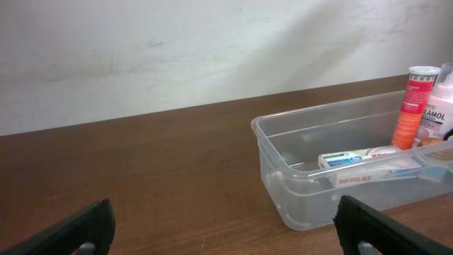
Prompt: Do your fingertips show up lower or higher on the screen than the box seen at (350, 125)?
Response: The fingertips are lower in the photo.

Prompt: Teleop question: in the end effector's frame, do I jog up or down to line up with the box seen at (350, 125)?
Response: Move down.

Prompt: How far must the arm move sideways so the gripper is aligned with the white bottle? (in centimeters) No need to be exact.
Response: 31 centimetres to the right, approximately.

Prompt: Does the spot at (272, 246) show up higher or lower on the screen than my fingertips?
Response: In the picture, the spot at (272, 246) appears lower than the fingertips.

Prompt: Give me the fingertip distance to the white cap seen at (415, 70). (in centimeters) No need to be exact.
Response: I estimate 37 centimetres.

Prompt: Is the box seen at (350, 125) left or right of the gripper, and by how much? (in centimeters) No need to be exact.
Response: It's 20 centimetres to the right.

